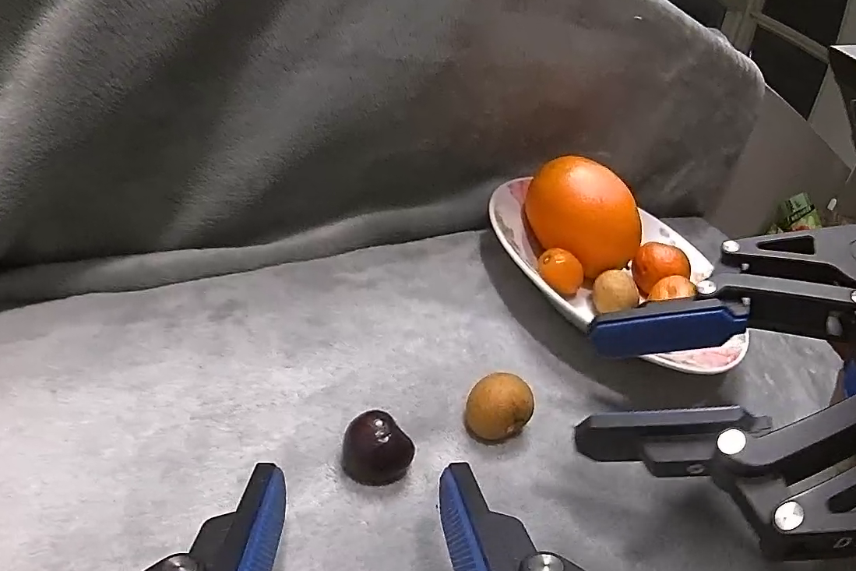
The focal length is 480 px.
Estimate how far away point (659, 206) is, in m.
0.368
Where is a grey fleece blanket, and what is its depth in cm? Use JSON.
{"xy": [93, 65], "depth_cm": 13.0}
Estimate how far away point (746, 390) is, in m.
0.228
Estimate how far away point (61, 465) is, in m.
0.140
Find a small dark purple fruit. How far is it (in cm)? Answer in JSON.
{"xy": [378, 452], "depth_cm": 15.3}
